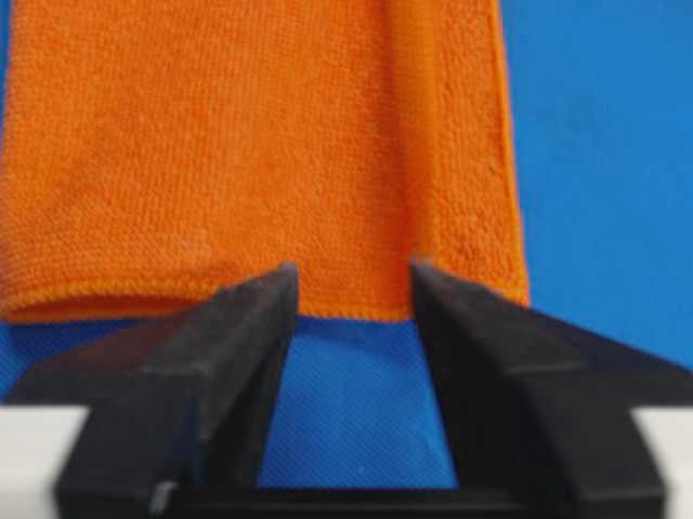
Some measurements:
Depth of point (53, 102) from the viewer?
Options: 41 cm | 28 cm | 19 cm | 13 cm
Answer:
19 cm
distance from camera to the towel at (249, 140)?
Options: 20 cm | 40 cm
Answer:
20 cm
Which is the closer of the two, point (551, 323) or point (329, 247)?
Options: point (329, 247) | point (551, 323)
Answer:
point (551, 323)
